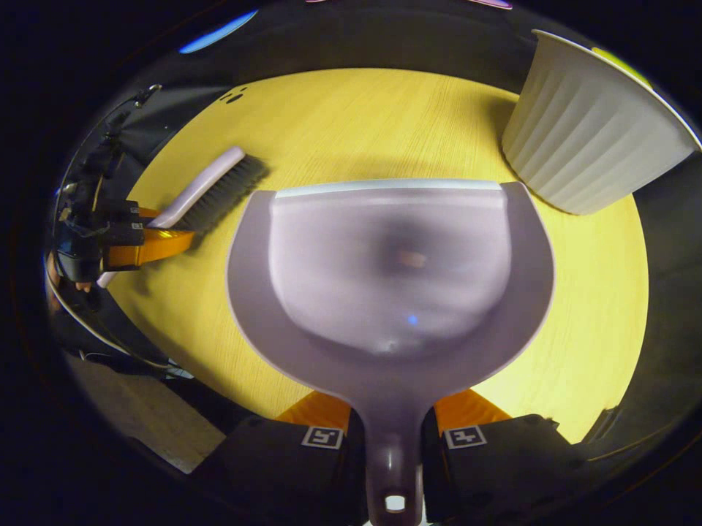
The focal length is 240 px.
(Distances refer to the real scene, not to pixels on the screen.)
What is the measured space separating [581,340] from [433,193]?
226mm

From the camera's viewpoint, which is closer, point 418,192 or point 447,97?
point 418,192

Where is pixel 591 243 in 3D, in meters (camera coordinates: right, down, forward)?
(0.268, -0.029, 0.158)

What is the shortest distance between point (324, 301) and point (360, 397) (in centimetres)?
8.0

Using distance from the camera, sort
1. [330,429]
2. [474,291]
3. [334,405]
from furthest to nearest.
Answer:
[474,291], [334,405], [330,429]

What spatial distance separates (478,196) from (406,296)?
3.90 inches

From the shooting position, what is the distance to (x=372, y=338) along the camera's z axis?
0.486 ft

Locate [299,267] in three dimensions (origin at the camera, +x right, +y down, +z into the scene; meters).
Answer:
(-0.039, 0.003, 0.171)

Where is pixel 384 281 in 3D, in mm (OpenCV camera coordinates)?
(23, 15, 158)

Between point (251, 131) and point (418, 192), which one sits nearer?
point (418, 192)

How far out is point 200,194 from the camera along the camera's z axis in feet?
0.570

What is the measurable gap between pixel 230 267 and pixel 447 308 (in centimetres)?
14.8

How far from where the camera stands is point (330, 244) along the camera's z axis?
0.170 m

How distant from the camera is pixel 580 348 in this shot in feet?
0.436

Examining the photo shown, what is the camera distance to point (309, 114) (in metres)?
0.265

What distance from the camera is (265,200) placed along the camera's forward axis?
0.178m

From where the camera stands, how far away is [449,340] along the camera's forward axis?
13.7 centimetres

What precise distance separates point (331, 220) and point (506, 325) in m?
0.146

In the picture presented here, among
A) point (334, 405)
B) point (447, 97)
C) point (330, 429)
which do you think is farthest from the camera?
point (447, 97)

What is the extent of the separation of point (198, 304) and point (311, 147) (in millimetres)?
229

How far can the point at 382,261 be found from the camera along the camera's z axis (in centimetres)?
16.1

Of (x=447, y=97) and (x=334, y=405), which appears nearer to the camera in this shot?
(x=334, y=405)

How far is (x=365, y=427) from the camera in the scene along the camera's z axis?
3.20 inches
